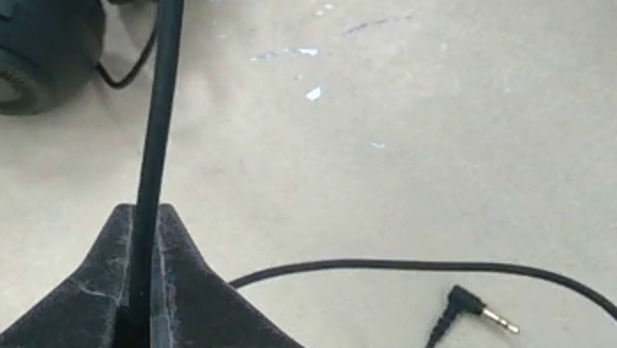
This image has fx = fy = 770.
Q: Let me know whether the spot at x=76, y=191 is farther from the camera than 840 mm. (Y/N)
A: N.
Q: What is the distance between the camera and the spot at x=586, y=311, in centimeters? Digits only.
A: 32.8
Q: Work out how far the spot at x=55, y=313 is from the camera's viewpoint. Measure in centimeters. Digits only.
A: 8.8
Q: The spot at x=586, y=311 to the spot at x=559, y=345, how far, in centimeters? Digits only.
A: 1.7
